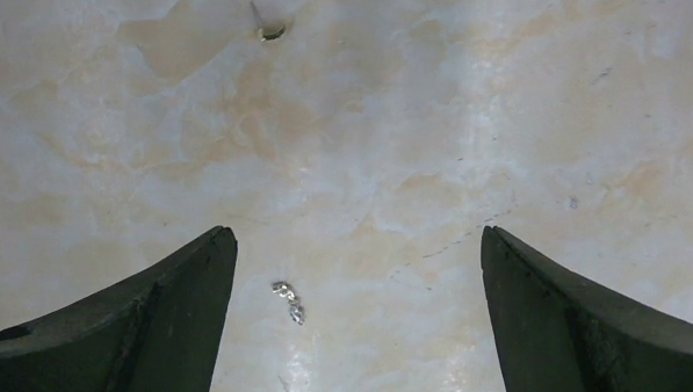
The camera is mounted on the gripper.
Q: Where along the depth axis is the gold stud, counting from the camera? (in inches) Round it. Answer in a sentence.
A: The z-distance from the camera to the gold stud is 8 in.
Q: does the camera sit more than 5 in from the surface at (86, 363)
A: No.
Q: What distance separates the surface at (60, 256) from the camera? (in inches) Round it. Answer in a sentence.
A: From the lens, the surface at (60, 256) is about 9 in away.
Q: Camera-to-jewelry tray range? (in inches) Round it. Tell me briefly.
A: I can't see the jewelry tray here.
